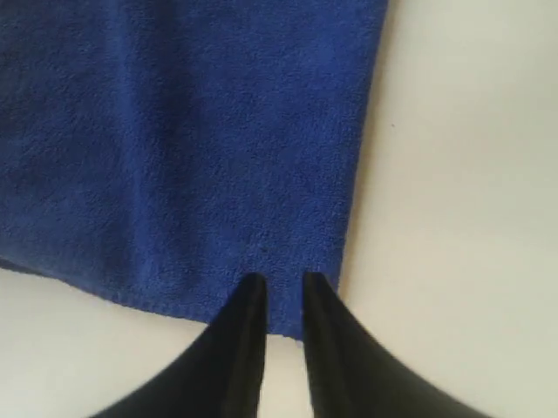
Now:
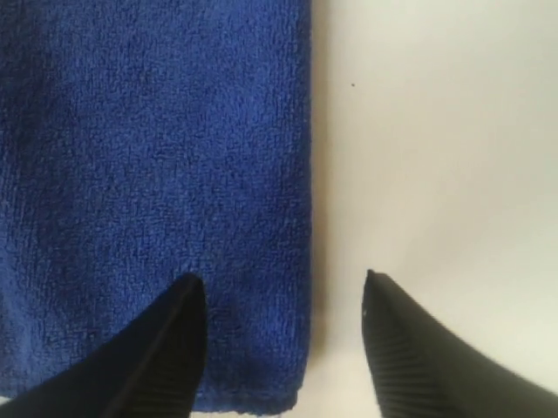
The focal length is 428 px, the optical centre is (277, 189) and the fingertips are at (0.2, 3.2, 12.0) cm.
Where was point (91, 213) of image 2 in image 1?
[203, 189]
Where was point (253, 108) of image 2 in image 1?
[323, 133]
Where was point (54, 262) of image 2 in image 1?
[175, 218]
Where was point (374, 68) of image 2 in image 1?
[410, 116]
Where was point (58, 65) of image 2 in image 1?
[196, 84]
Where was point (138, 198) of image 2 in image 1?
[234, 182]
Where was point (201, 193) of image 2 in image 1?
[277, 186]
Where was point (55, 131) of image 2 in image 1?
[188, 129]
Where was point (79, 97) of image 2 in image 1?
[207, 107]
